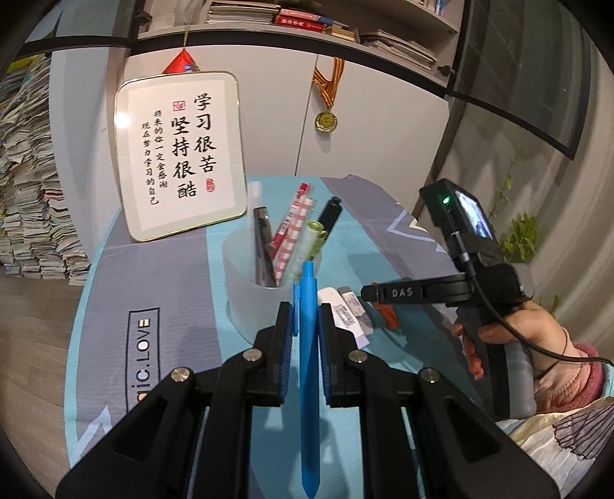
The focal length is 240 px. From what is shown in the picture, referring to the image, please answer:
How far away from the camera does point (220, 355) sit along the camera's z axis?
195 mm

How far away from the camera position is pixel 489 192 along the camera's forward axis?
25.15 inches

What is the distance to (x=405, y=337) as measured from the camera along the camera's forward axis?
0.802 ft

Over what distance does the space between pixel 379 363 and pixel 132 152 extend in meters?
0.354

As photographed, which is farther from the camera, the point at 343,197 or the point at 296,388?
the point at 343,197

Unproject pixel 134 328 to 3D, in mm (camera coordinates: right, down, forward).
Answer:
(-180, 81, 186)

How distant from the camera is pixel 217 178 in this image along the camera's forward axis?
1.051 feet

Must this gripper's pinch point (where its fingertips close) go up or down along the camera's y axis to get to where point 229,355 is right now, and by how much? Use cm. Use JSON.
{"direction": "down", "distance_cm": 6.4}

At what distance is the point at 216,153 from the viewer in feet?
1.012

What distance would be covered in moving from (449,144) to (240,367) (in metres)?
1.024

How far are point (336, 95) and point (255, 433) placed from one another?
2.390ft

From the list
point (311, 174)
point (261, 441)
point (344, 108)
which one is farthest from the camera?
point (311, 174)

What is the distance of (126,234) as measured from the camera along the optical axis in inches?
10.94

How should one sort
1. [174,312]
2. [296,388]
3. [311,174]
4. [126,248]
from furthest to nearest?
[311,174]
[126,248]
[174,312]
[296,388]

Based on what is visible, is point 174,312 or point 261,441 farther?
point 174,312

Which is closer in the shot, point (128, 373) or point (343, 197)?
point (128, 373)

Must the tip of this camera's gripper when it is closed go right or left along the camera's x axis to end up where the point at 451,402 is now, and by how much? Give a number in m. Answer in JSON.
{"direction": "right", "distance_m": 0.045}

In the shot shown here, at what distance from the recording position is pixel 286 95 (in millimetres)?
528

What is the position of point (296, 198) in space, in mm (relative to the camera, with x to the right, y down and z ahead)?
(-10, -43, 192)

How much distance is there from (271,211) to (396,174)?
1.985 feet

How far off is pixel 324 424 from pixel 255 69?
690 mm

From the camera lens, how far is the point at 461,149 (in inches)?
28.72

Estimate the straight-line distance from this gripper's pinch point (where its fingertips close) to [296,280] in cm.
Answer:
3.6

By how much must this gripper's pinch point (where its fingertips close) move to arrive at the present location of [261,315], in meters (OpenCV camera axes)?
(-0.036, 0.015, 0.042)

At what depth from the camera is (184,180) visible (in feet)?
0.956

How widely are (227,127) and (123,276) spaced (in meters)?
0.257

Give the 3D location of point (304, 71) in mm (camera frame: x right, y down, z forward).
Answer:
(-11, -473, 492)
